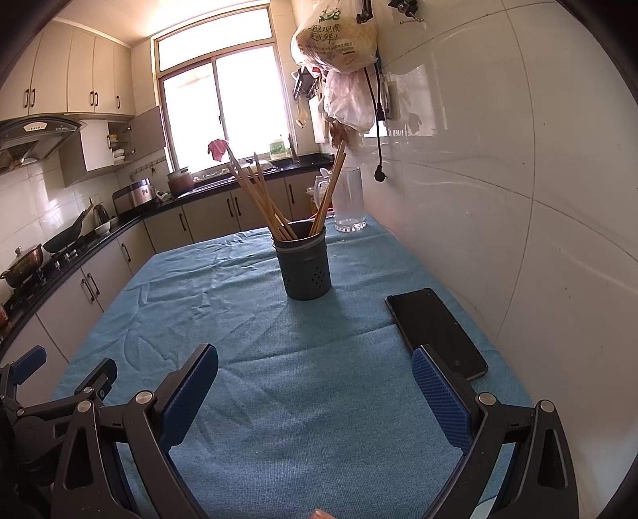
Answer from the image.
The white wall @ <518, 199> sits 25.6 centimeters from the camera.
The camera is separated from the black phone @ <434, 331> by 26.1 centimeters.
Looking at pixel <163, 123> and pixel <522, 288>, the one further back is pixel <163, 123>.
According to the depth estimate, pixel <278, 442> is 18.3 centimeters from the camera.
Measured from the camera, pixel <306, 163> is 159.2 centimeters away.
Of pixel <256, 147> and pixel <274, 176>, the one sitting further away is pixel <256, 147>.
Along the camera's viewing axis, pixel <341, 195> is 55.4 centimeters out.
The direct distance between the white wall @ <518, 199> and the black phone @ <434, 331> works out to 24.0 centimeters.
